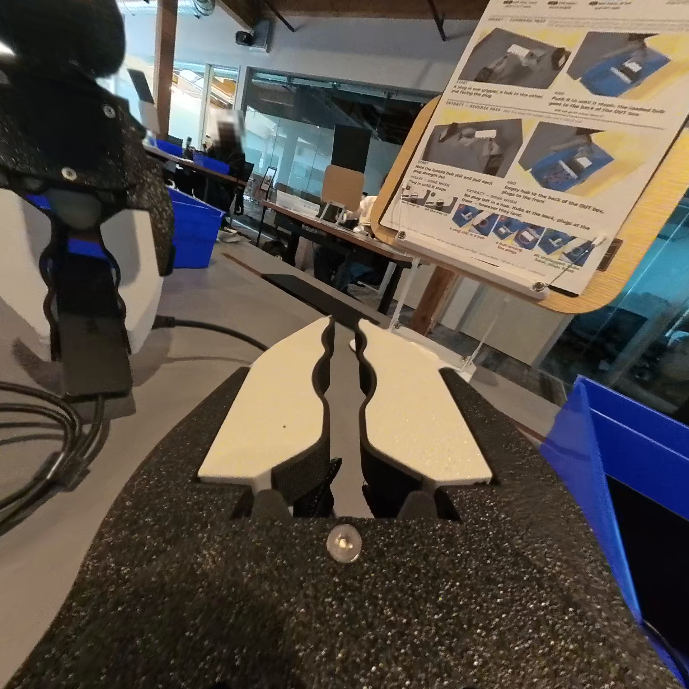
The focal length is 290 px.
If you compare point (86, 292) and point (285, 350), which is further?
point (86, 292)

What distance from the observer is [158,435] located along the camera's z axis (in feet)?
0.635

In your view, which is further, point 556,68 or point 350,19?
point 350,19

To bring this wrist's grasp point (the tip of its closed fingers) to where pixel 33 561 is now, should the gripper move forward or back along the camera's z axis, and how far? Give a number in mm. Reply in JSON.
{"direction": "back", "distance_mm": 21}

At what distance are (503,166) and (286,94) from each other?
227.49 inches

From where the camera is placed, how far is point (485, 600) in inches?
1.66

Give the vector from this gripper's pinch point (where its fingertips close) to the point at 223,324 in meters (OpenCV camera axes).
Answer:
(-0.149, -0.014, 0.213)

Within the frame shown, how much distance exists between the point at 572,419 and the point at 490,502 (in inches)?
8.95

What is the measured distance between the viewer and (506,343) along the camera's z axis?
3.489 meters

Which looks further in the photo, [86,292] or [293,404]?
[86,292]

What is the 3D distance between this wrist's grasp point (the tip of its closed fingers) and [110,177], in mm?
163

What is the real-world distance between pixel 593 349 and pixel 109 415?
13.312 feet

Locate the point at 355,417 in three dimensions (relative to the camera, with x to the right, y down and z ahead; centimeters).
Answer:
(1.1, 7.1, 28.1)

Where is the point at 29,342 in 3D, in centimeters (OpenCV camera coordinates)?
(-17.8, -0.1, 16.4)

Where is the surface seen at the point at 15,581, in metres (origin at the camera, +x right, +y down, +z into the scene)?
(-0.131, 0.094, 0.115)

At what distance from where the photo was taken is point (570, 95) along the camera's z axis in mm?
363

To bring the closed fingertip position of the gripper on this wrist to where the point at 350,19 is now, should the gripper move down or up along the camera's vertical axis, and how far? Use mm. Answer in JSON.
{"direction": "up", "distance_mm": 4195}

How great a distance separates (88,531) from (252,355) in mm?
199

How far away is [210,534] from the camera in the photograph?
0.162 ft

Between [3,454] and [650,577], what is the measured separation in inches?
14.80

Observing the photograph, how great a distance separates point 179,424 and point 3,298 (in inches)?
6.29

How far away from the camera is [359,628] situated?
0.040 metres

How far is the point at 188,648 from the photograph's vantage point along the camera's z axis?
3.8cm

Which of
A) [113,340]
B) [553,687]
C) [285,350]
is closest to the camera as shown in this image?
[553,687]

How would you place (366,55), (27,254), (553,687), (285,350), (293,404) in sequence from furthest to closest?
(366,55)
(27,254)
(285,350)
(293,404)
(553,687)

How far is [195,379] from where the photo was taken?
0.831ft

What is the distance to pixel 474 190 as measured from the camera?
1.311 feet
